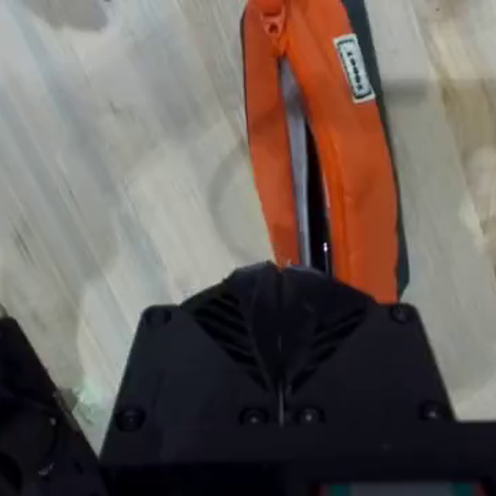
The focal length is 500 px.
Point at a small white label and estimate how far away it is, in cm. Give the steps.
Position in the image: (345, 42)
Edge pixels: (344, 36), (365, 100)
Apparent span = sqrt((365 - 344)^2 + (100 - 36)^2) = 67 px
Real span ≈ 3.7 cm
Distance = focal length * real span / apparent span = 500 * 3.7 / 67 = 27.6 cm
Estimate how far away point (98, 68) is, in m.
0.350
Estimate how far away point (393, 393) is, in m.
0.120
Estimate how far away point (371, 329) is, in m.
0.143
